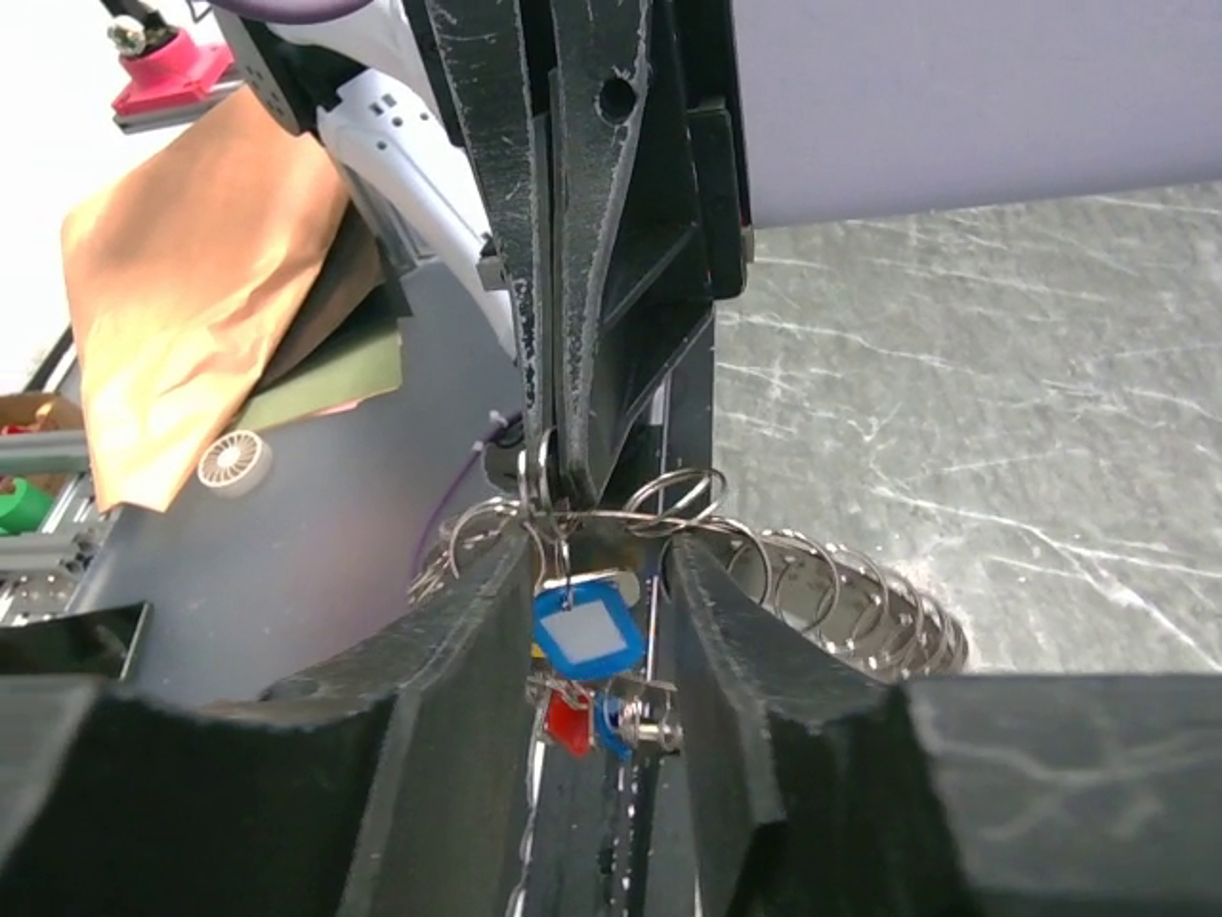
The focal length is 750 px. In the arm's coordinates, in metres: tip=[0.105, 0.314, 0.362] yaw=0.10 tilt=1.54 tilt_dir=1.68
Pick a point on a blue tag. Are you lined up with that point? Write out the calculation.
Blue tag: at (592, 640)
Going straight down, the gripper lands at: (740, 863)
Gap right in the image ≈ -0.006 m
Gap up in the image ≈ -0.009 m, after correcting for the viewing angle (in raw pixels, the point is above the landing spot)
Image right, in the arm's axes = (cos(yaw), sin(yaw)) = (cos(0.10), sin(0.10)) = (0.995, 0.100)
Image up, in the arm's axes = (-sin(yaw), cos(yaw)) = (-0.100, 0.995)
Move = gap right × image right + gap up × image up = -0.006 × (0.995, 0.100) + (-0.009) × (-0.100, 0.995) = (-0.005, -0.010) m
Goal = tip + move = (0.105, 0.314) + (-0.005, -0.010) = (0.100, 0.304) m
Length of the move = √((-0.005)² + (-0.010)²) = 0.011 m
Lined up (within 0.02 m)? 0.011 < 0.02, so yes
